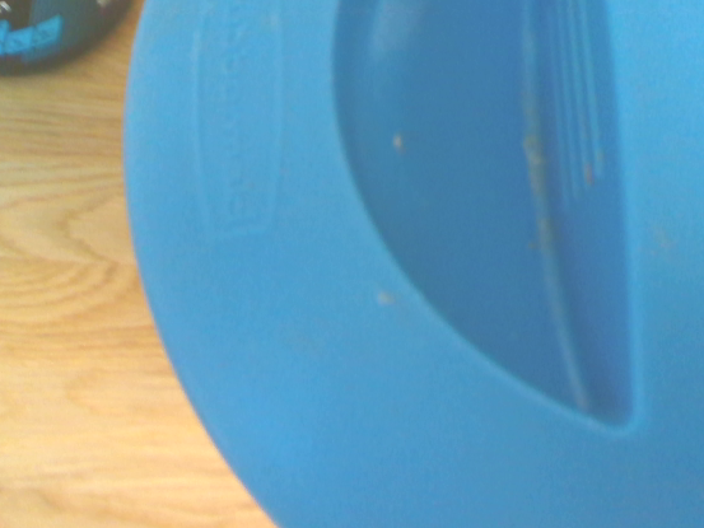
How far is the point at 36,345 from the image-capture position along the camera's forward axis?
1.082ft

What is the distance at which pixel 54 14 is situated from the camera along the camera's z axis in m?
0.345

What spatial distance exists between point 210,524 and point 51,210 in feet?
0.518

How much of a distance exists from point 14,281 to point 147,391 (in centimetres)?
7.8

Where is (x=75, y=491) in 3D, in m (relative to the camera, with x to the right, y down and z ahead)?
(-0.108, 0.089, 0.308)

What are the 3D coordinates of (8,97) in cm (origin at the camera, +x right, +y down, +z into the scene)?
(-16.5, -8.0, 37.6)

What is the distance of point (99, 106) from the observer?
37.5 cm

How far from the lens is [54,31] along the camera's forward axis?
0.351 metres

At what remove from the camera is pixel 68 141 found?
36.7 centimetres

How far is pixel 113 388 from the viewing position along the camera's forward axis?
323 mm

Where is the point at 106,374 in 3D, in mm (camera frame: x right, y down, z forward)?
(-102, 46, 326)

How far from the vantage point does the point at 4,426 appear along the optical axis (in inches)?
12.48

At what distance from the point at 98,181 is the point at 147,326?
2.98 inches

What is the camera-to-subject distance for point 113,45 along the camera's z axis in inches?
15.25

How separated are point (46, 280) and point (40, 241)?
0.064 ft

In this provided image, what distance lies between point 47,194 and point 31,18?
0.252 ft

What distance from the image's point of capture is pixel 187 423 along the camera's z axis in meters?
0.318

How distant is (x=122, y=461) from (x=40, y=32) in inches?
7.55
